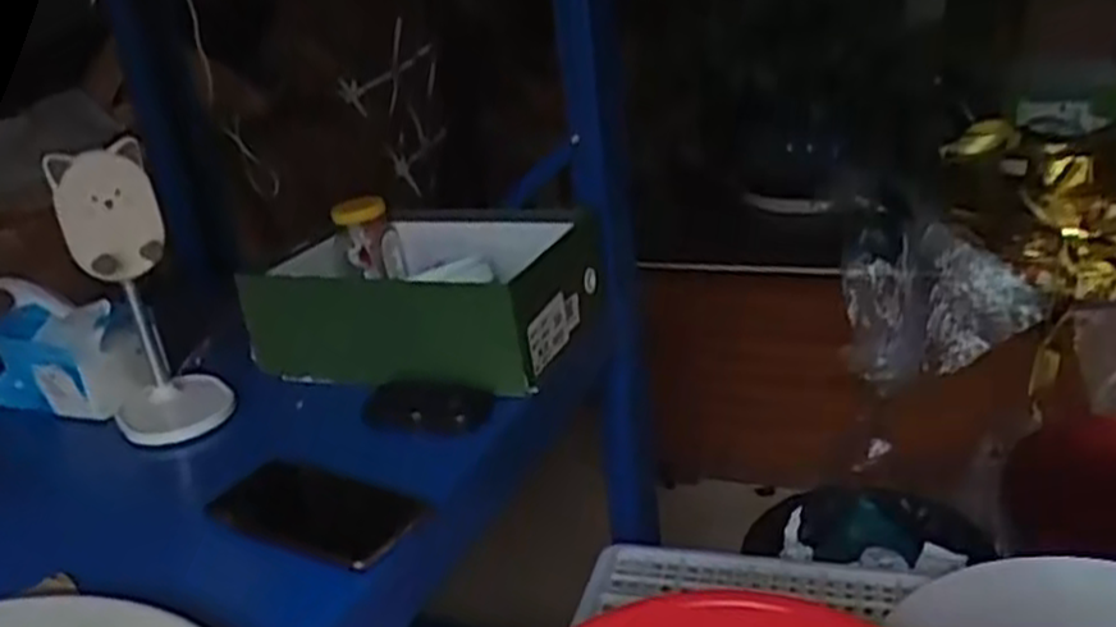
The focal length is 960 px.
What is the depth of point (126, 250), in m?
0.81
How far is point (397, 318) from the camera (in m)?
0.94
